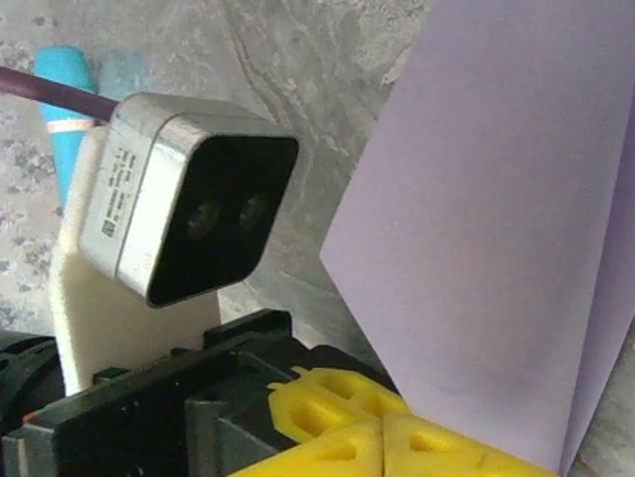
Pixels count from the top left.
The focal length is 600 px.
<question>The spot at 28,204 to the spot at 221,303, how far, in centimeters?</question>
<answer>Roughly 52.1 centimeters</answer>
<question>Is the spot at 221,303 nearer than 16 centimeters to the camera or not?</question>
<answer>No</answer>
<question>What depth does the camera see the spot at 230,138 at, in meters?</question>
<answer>Roughly 0.126 meters</answer>
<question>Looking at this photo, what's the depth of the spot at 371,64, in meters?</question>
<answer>Roughly 0.168 meters</answer>
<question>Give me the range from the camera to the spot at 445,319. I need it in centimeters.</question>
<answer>Roughly 13.8 centimeters</answer>
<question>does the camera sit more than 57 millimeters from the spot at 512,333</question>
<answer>Yes</answer>
